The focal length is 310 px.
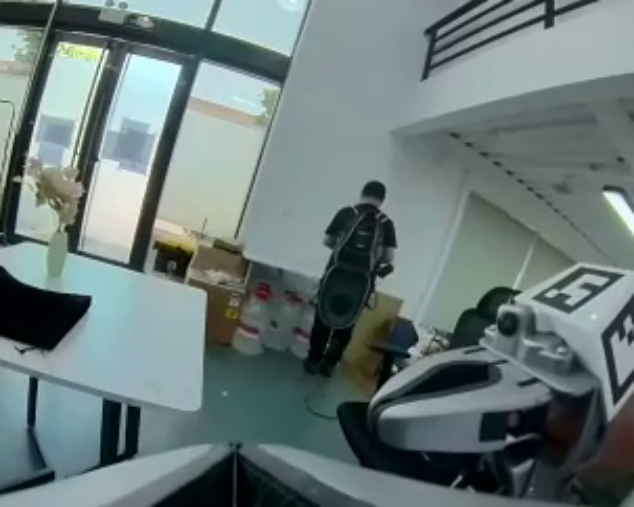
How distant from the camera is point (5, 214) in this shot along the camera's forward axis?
94.17 inches

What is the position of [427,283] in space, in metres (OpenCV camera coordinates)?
(1.325, 0.343, 3.816)

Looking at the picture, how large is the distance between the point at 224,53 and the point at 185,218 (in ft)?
5.95

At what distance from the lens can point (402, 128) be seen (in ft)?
10.79

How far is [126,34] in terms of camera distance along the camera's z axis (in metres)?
2.59

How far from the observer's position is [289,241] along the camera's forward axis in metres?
3.23

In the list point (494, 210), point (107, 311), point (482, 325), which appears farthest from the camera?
point (494, 210)

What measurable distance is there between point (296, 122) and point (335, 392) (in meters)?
2.52

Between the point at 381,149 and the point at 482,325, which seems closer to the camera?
the point at 482,325

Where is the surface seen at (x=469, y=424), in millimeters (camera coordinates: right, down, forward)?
(88, 90, 159)

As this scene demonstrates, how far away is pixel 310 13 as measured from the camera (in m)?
3.01

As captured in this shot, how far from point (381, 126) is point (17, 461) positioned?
3.83m

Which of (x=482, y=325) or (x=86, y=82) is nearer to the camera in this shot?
(x=482, y=325)

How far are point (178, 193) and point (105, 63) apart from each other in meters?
1.63

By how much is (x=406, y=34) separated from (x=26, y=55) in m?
4.18

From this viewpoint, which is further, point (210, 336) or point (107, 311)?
point (210, 336)

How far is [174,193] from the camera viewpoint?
3.05 m

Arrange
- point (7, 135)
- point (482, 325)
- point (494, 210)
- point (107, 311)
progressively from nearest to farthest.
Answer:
point (107, 311) < point (482, 325) < point (7, 135) < point (494, 210)

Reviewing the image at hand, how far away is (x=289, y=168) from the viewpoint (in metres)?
3.15

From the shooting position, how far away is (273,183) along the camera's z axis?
10.257 feet

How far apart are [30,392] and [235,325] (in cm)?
167.8

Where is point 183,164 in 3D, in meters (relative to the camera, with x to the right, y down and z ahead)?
(-1.342, -0.955, 3.043)

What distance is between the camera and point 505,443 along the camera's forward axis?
0.16m
